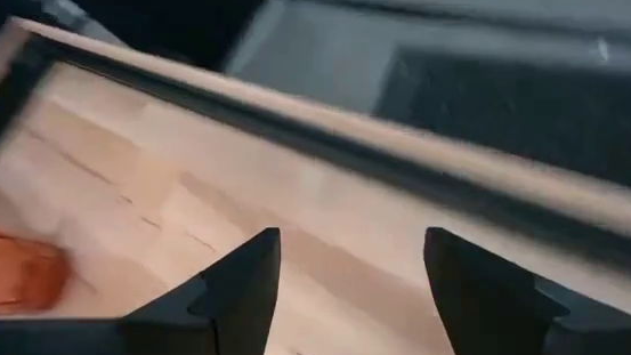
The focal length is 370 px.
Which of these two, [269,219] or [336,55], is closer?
[269,219]

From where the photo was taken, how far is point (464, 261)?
0.270 ft

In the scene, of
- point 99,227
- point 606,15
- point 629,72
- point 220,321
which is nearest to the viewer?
point 220,321

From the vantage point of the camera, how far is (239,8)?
6.230 ft

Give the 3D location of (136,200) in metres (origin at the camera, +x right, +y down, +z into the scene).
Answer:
(-0.169, 0.021, 0.349)

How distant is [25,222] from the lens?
1.326ft

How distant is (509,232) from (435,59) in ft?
1.959

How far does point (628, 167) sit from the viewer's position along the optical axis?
1.796ft

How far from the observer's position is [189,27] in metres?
1.739

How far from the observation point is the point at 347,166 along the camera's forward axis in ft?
0.898

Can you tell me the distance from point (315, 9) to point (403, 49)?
47.64 inches

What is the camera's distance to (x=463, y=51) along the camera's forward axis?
0.719m

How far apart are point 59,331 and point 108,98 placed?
1.510ft

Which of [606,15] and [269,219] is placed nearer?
[269,219]

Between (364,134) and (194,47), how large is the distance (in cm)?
174.9

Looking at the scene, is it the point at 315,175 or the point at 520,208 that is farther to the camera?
the point at 315,175

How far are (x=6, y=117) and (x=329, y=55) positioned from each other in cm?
136.3

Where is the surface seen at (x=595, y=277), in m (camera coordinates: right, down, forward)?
(0.148, 0.053, 0.195)

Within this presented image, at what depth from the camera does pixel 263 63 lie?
183.0cm

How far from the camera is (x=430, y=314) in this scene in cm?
21.9

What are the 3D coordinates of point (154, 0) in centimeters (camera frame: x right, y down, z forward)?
(-69.0, -75.8, 158.1)

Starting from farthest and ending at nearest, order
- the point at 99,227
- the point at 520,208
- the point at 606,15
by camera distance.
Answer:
1. the point at 606,15
2. the point at 99,227
3. the point at 520,208

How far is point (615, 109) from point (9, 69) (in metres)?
0.912
